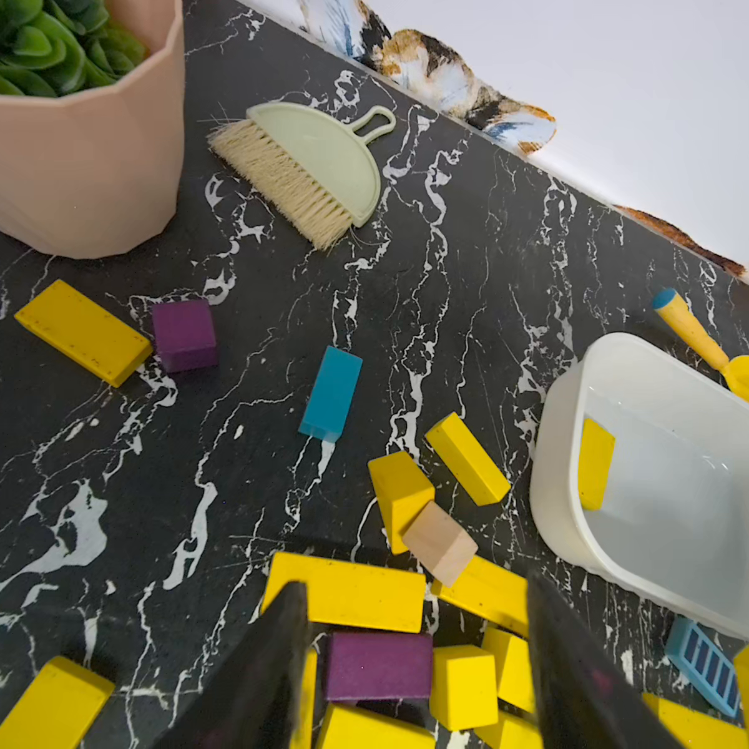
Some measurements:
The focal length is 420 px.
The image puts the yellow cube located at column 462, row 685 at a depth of 0.225m.
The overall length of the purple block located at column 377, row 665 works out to 0.058m.
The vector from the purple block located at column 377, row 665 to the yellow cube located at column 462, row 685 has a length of 0.047m.
